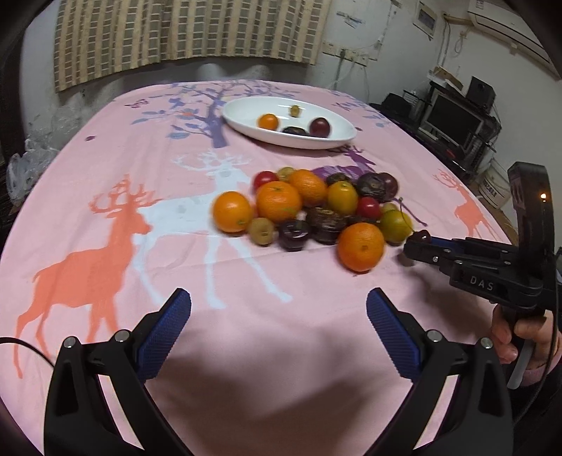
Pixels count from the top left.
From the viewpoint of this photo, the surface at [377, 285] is 0.18m away.
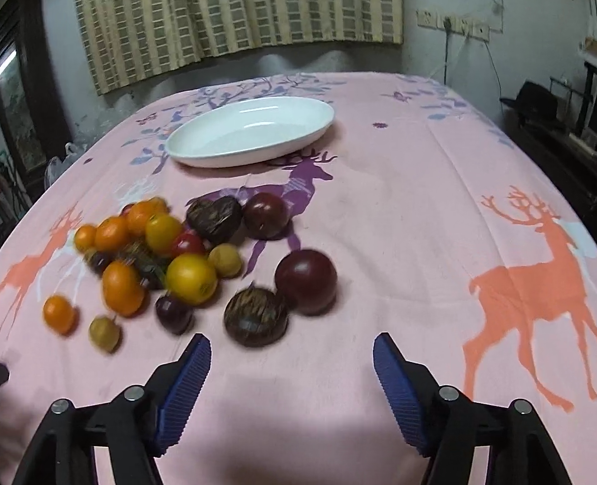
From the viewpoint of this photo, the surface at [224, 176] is 0.33m away.
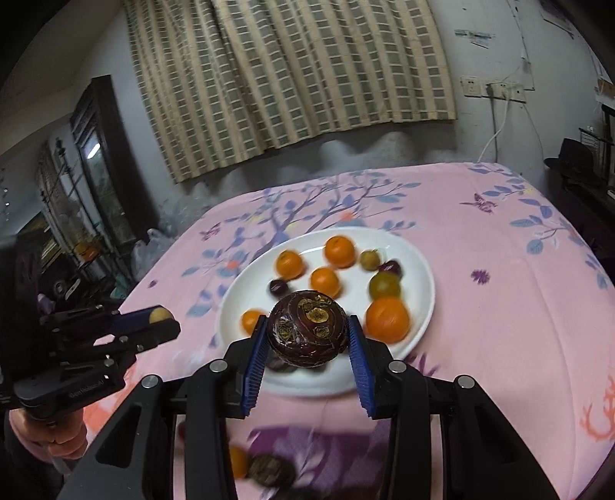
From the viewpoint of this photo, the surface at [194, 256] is 0.49m away.
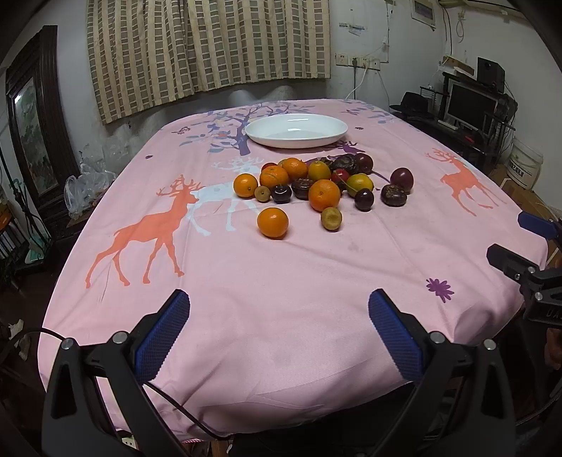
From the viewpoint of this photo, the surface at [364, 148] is 0.45m away.
